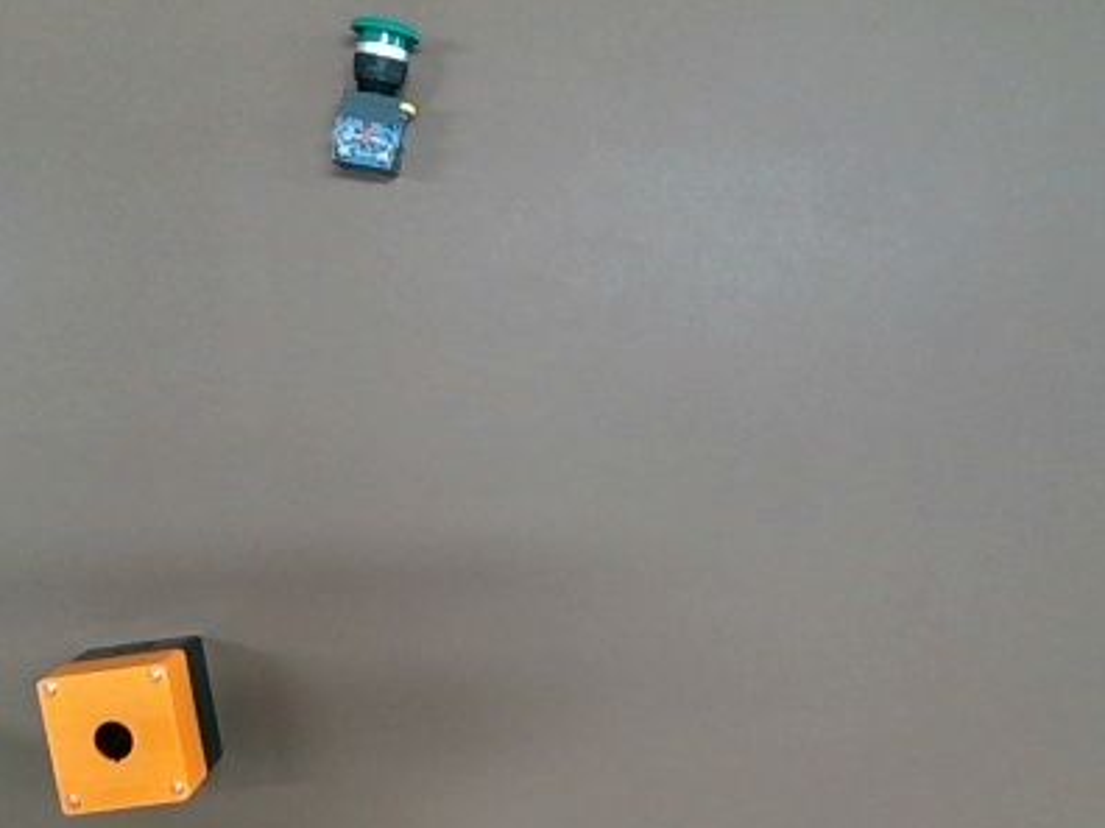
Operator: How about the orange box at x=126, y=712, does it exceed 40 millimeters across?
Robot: yes
